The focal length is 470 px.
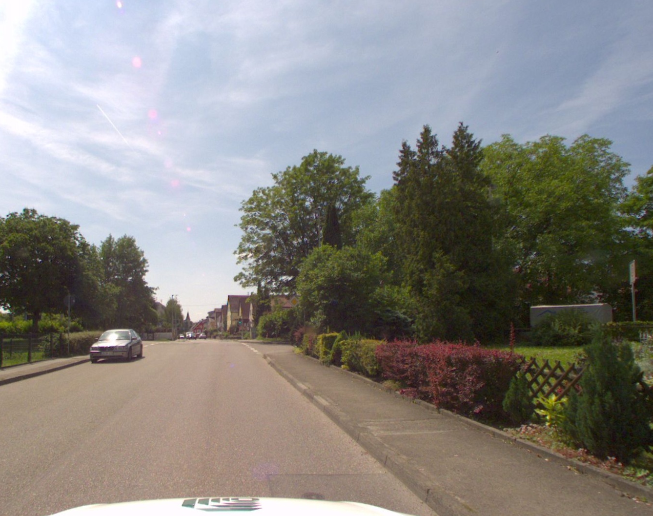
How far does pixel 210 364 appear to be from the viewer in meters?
16.8

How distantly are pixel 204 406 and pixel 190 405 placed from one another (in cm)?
32

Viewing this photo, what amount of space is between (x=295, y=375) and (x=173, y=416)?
5391mm

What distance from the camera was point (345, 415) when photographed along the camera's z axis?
705cm

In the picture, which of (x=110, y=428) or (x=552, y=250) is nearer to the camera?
(x=110, y=428)

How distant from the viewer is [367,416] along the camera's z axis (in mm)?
7069

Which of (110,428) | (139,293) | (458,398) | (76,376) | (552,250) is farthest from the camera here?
(139,293)

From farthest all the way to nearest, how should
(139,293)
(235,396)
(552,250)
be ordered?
1. (139,293)
2. (552,250)
3. (235,396)

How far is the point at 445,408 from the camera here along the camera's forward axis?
7516 mm

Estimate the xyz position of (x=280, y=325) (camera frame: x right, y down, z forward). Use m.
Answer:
(-5.10, 7.12, 50.21)

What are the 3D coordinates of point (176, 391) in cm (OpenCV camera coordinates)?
(-331, 292, 985)

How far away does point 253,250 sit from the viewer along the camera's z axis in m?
44.8

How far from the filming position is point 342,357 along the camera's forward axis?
13056 millimetres

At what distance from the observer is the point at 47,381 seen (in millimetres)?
11534

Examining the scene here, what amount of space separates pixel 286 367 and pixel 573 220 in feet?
73.5

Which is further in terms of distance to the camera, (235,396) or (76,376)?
(76,376)

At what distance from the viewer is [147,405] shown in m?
8.04

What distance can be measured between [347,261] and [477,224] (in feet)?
30.6

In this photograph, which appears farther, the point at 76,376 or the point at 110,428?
the point at 76,376

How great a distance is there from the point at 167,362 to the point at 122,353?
2.11m

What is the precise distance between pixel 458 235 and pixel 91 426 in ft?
70.9

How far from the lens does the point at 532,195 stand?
31.6m

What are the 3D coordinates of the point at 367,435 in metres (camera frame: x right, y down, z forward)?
(0.47, 2.14, 5.86)
